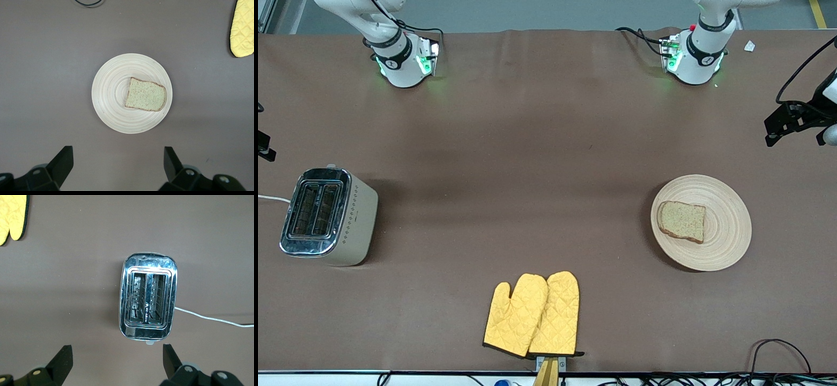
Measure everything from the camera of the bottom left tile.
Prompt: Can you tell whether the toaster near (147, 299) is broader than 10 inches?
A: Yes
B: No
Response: B

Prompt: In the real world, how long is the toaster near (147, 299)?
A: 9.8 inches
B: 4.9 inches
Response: A

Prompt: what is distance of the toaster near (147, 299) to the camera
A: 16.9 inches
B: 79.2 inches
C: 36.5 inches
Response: A

